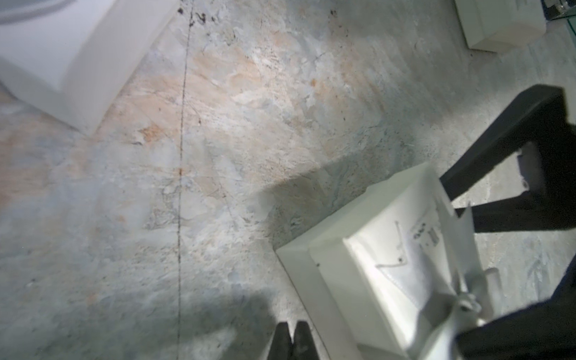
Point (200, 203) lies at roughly 10.2 cm from the camera.
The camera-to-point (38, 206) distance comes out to 8.1 cm.
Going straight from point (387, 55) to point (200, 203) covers 16.6 cm.
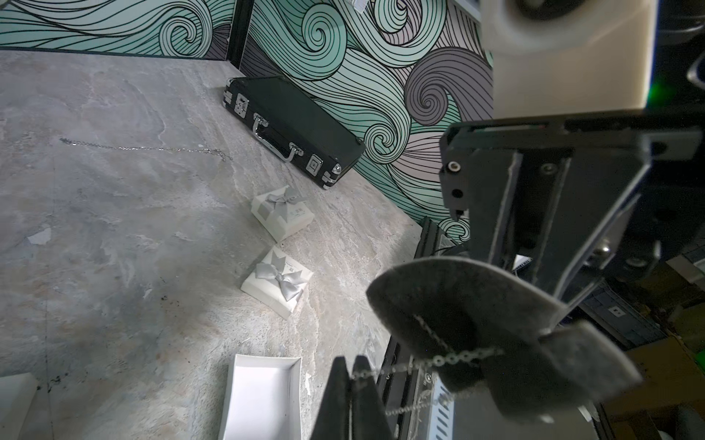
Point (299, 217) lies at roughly 40.1 cm from the camera.
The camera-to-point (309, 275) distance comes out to 36.6 cm.
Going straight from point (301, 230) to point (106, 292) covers 25.6 cm.
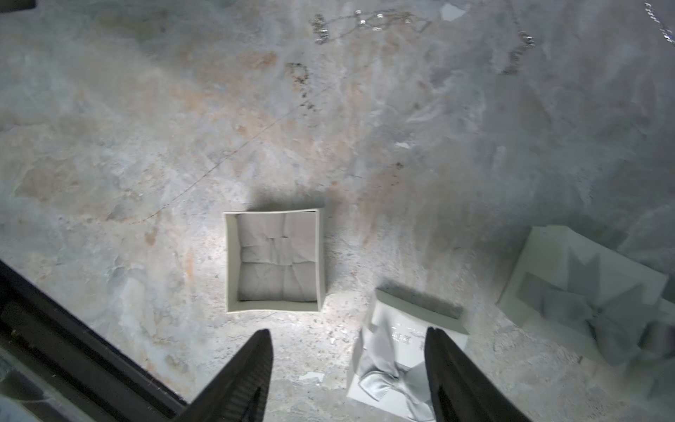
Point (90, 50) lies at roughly 21.4 cm from the camera.
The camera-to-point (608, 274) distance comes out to 16.2 cm.
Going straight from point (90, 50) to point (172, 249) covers 18.3 cm.
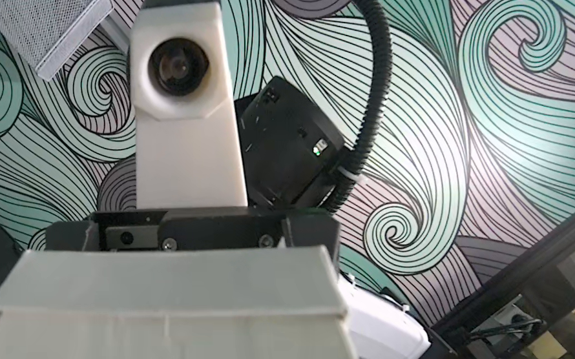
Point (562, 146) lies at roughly 80.3 cm from the camera.
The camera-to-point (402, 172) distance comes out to 76.5 cm.
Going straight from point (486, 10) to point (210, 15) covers 69.2 cm.
